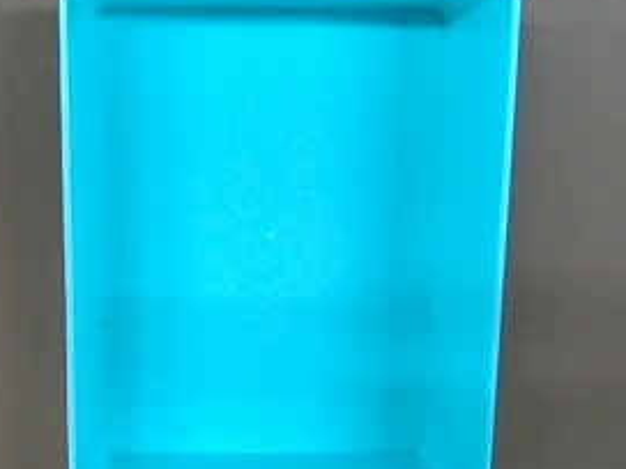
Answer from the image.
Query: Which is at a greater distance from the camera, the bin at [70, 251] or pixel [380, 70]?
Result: Pixel [380, 70].
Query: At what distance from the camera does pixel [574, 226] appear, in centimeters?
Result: 61.1 cm.
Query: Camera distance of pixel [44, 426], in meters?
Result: 0.586 m.
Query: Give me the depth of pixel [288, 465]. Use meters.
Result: 0.593 m.
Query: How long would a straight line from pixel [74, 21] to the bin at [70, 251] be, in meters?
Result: 0.123 m.
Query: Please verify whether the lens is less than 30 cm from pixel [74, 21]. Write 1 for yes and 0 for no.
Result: 0
